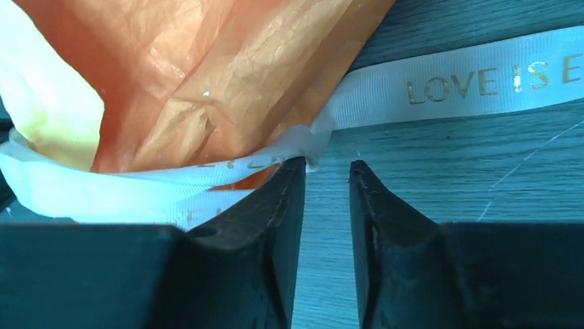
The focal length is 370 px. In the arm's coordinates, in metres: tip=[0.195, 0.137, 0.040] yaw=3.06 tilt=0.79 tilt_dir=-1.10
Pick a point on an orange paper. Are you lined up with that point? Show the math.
Orange paper: pixel (212, 18)
Going straight down, the gripper lands at: (354, 150)
Gap right in the picture ≈ -0.031 m
Gap up in the picture ≈ 0.059 m
Picture right, in the arm's axes = (cos(yaw), sin(yaw)) = (cos(3.06), sin(3.06)) = (-0.997, 0.082)
Picture up, in the arm's axes = (-sin(yaw), cos(yaw)) = (-0.082, -0.997)
Move = gap right * picture right + gap up * picture up = -0.031 * (-0.997, 0.082) + 0.059 * (-0.082, -0.997) = (0.026, -0.061) m
Target = tip + move = (0.195, 0.137) + (0.026, -0.061) = (0.221, 0.076) m
Length of the move = sqrt(0.026^2 + (-0.061)^2) = 0.066 m
Lined up (within 0.02 m)? 0.066 >= 0.02, so no
